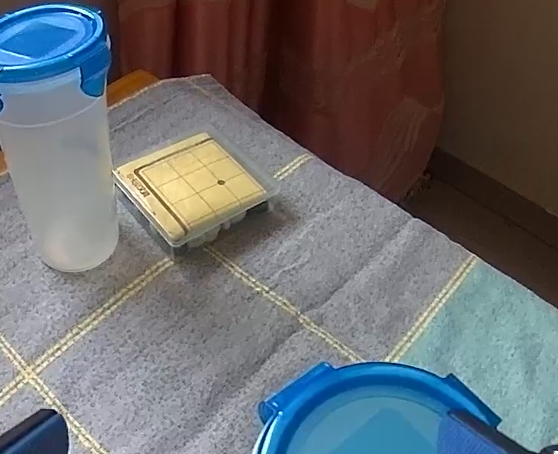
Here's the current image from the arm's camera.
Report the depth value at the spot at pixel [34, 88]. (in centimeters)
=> About 25.7 cm.
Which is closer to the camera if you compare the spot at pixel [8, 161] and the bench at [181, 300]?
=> The spot at pixel [8, 161] is closest.
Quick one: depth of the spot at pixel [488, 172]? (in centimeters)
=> It's 125.4 cm away.
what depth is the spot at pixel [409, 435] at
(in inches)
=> Approximately 5.9 in.
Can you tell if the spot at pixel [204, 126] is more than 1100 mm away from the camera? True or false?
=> false
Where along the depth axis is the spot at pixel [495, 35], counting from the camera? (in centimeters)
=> Roughly 107.1 cm from the viewpoint.
